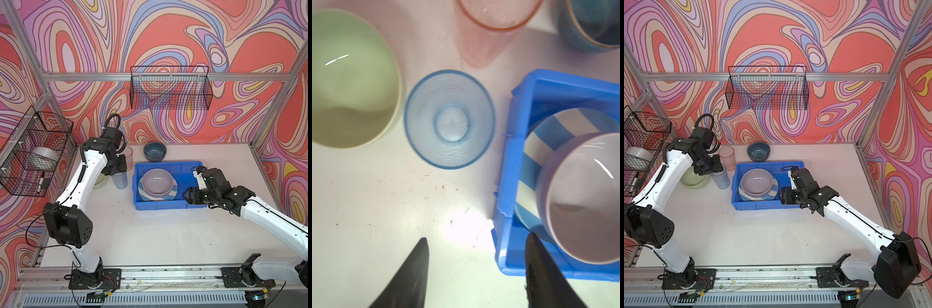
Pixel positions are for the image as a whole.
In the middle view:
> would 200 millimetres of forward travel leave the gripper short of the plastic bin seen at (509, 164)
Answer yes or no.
No.
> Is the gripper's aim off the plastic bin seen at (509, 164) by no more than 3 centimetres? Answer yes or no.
No.
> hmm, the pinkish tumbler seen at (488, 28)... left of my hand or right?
For alignment with the pinkish tumbler seen at (488, 28), the direction of travel is right.
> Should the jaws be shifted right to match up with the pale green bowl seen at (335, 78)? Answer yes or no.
No.
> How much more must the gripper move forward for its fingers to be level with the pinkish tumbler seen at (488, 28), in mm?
Depth-wise, along the approach, the pinkish tumbler seen at (488, 28) lies in front of the fingers by 117 millimetres.
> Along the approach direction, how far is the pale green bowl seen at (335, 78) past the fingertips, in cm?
The forward distance from the fingertips along the approach axis to the pale green bowl seen at (335, 78) is 23 centimetres.
